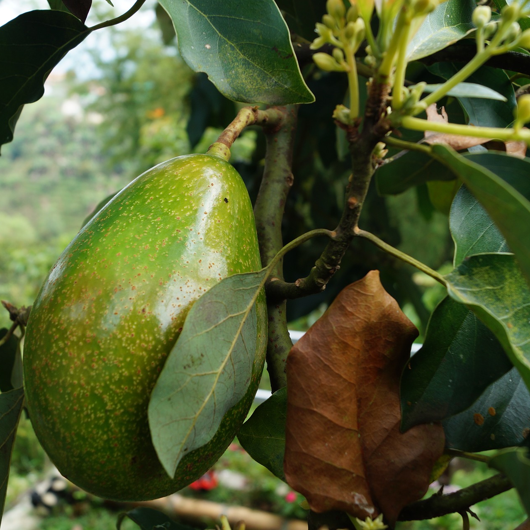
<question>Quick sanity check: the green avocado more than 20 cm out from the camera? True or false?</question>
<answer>True</answer>
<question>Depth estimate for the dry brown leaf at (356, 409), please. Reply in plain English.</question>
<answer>Roughly 30.2 cm.</answer>
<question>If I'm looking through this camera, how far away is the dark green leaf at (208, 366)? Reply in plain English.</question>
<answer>I'd estimate 28.5 cm.</answer>
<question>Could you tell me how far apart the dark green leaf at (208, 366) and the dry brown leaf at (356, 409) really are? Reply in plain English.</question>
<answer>I get 6.6 cm.</answer>
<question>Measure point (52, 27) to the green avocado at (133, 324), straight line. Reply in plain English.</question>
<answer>Around 17.9 cm, point to point.</answer>
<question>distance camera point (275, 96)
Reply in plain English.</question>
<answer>About 30.7 cm.</answer>
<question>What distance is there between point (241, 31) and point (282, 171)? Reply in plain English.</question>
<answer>That's roughly 10.6 cm.</answer>
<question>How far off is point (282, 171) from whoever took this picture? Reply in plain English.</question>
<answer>40.7 cm from the camera.</answer>
